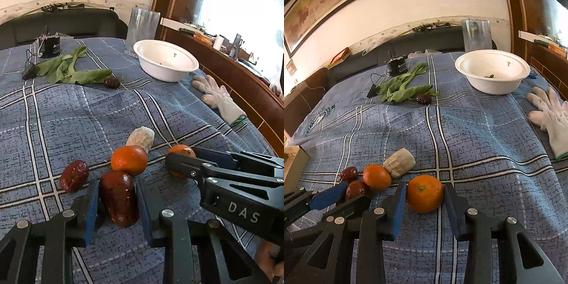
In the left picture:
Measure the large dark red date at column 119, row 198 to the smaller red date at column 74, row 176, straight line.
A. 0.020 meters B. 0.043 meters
B.
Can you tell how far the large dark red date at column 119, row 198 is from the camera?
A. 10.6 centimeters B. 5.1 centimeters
A.
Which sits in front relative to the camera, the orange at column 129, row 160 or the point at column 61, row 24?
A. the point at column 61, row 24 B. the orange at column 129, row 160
B.
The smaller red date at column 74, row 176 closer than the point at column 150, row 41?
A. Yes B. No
A.
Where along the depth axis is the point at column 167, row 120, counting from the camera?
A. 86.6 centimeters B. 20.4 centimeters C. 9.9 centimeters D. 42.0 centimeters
B.
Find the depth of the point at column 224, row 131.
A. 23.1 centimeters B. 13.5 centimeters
A.
